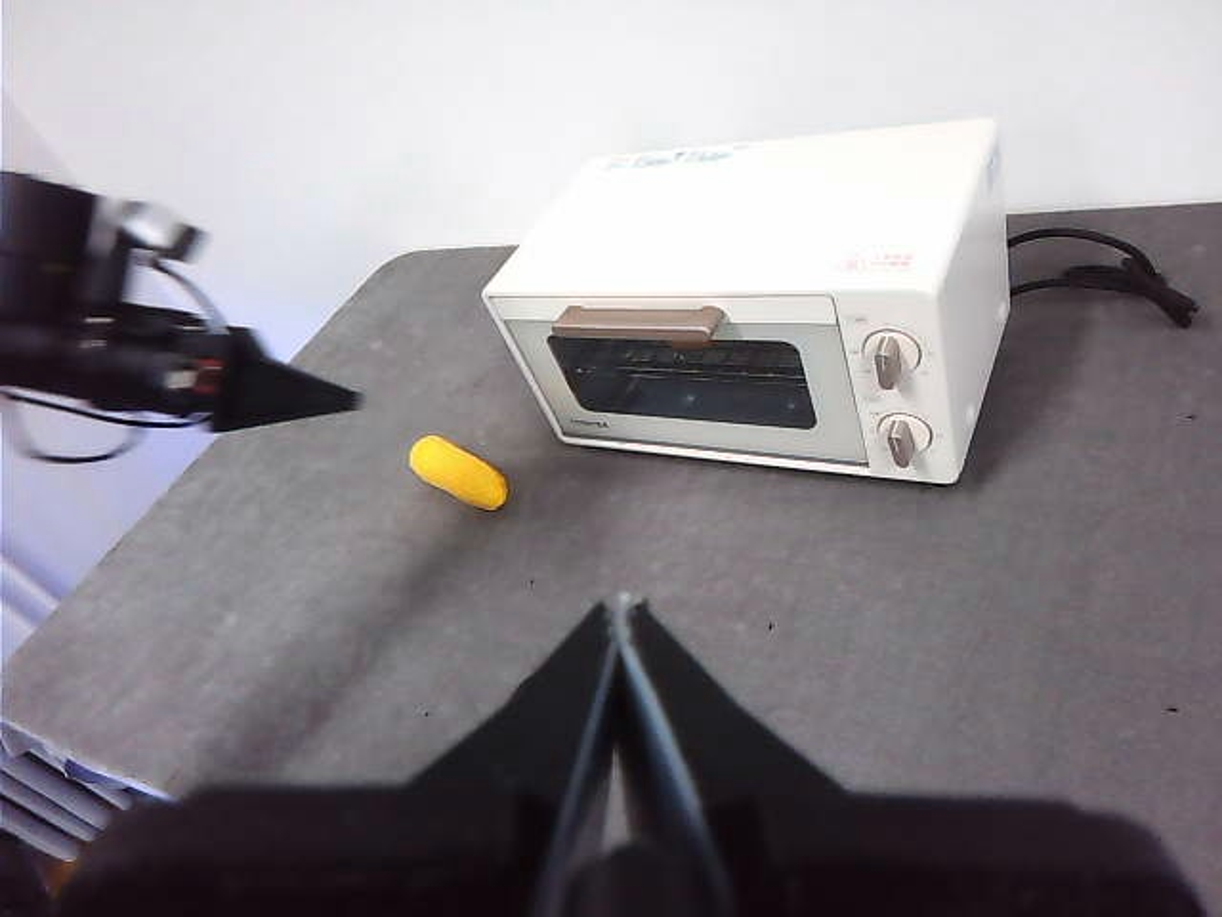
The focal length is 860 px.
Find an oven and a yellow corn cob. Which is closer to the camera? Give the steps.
Oven: pixel (764, 213), depth ≈ 64.2 cm
Yellow corn cob: pixel (461, 472), depth ≈ 80.3 cm
Comparison: 64.2 < 80.3
Closer to the camera: oven
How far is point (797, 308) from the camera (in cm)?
56.9
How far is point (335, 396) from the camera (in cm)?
63.2
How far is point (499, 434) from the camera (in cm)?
89.1
